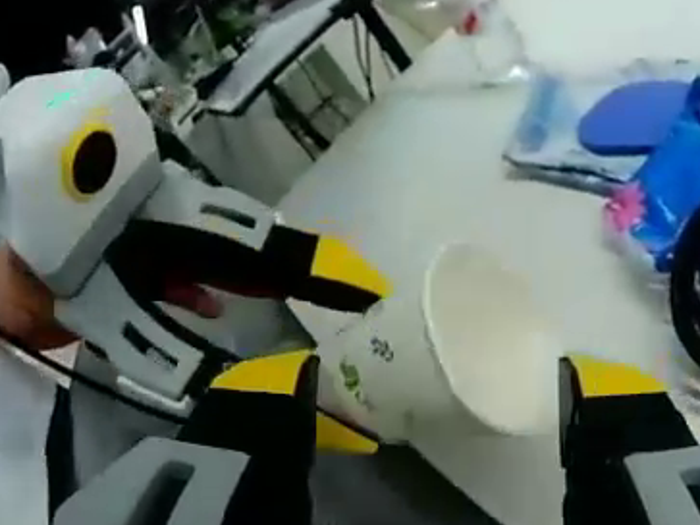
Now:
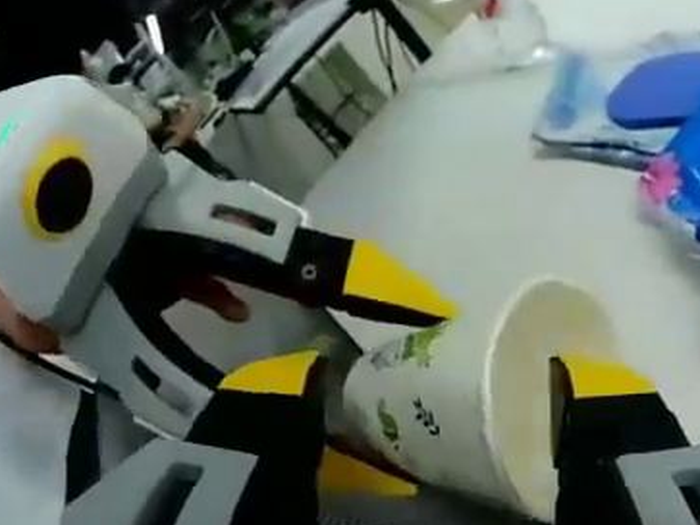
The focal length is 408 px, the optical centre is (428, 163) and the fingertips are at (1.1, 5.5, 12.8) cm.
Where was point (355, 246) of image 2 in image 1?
[320, 241]
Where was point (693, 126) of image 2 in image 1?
[661, 155]
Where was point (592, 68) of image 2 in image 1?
[567, 91]
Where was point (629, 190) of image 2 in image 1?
[594, 216]
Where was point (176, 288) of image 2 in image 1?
[162, 282]
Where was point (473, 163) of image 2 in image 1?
[445, 177]
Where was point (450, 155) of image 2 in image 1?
[424, 168]
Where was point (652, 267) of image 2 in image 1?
[612, 293]
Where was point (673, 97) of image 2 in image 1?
[644, 125]
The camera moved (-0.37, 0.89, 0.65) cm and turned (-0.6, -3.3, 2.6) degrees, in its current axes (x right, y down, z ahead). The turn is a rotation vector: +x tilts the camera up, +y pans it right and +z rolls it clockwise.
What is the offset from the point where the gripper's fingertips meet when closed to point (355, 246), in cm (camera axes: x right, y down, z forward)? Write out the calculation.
Match in image 1: (320, 241)
Lens distortion: too large to triangulate
Depth by eye ≈ 13.9 cm
Right of the camera = (x − centre x) × depth / focal length = (355 − 428) × 13.9 / 408 = -2.5 cm
Down from the camera = (y − centre y) × depth / focal length = (246 − 163) × 13.9 / 408 = 2.8 cm
From the fingertips = (right, down, depth) − fingertips = (-2.5, 2.8, 13.9) − (1.1, 5.5, 12.8) = (-3.6, -2.7, 1.1) cm
Between the fingers? no
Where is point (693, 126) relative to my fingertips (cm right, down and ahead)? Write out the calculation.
Match in image 1: (661, 155)
Lens distortion: too large to triangulate
Depth by eye ≈ 21.5 cm
Right of the camera ≈ 16.5 cm
Down from the camera ≈ -2.3 cm
From the fingertips = (right, down, depth) − fingertips = (16.5, -2.3, 21.5) − (1.1, 5.5, 12.8) = (15.4, -7.8, 8.7) cm
Between the fingers? no
